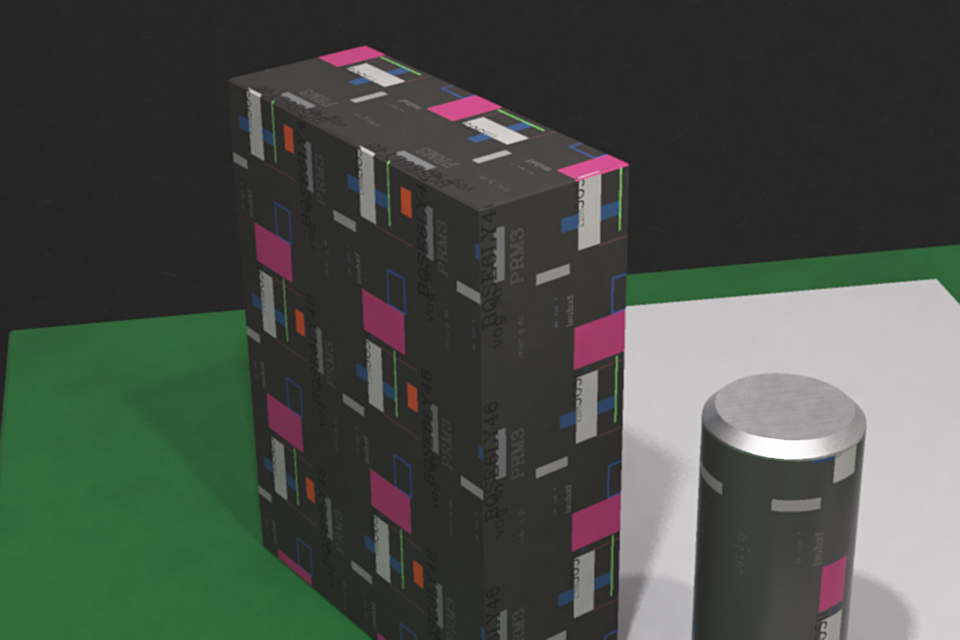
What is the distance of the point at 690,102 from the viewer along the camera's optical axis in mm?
3343

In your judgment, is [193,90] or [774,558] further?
[193,90]

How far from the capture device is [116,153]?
3.159 m

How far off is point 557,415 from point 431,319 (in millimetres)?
55

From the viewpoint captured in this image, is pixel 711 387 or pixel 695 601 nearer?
pixel 695 601

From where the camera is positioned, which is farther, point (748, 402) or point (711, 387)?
point (711, 387)

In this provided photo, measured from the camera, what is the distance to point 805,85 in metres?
3.414

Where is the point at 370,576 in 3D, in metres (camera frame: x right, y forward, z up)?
(-0.041, 0.716, -0.097)

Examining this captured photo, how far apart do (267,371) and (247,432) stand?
0.141 meters

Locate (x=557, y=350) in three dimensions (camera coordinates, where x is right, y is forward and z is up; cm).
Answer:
(2.6, 62.9, -1.0)

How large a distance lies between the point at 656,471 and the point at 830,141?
2413mm

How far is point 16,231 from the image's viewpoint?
2.877 metres

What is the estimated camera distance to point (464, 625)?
667 mm

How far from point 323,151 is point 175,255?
2175 millimetres

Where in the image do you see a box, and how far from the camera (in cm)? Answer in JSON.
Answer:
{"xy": [432, 351], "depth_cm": 63.2}

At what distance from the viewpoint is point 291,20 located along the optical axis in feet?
12.440

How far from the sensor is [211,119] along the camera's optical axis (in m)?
3.297

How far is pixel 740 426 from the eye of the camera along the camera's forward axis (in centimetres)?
60.4
